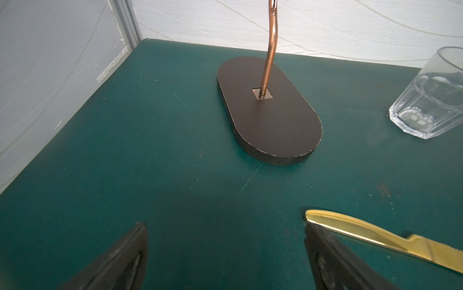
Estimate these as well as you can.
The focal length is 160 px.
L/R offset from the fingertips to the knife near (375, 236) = 14.0 centimetres to the right
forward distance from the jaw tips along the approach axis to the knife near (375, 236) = 3.7 centimetres
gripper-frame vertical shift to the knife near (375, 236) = 5.7 centimetres down
